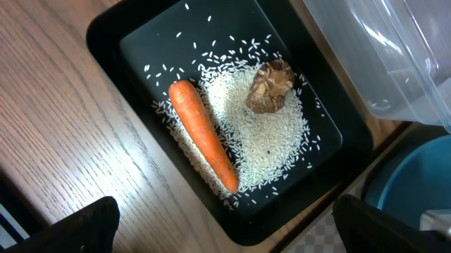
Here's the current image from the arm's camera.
The span of the carrot from edge to edge is 0.9 in.
At full length, the carrot measures close to 5.2 in.
The 3D distance between the carrot at (185, 98) and the black tray at (132, 41) comes to 3.6 in.
